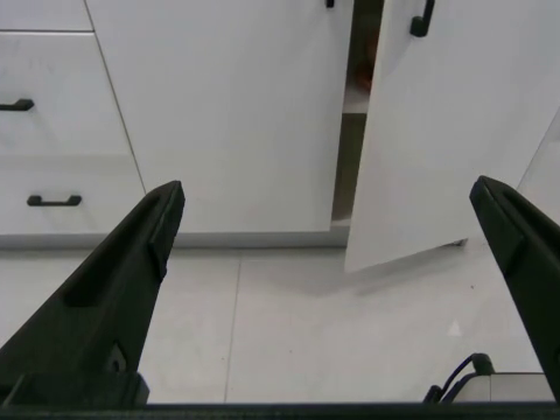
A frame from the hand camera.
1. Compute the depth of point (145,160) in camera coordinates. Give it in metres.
roughly 0.743 m
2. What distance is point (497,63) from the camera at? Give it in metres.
roughly 0.595 m
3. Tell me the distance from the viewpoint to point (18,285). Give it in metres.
roughly 0.907 m
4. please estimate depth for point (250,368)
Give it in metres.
roughly 0.745 m
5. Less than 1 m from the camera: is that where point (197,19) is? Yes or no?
yes
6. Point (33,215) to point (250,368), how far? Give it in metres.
roughly 0.563 m
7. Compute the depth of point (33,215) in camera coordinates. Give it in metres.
roughly 0.847 m
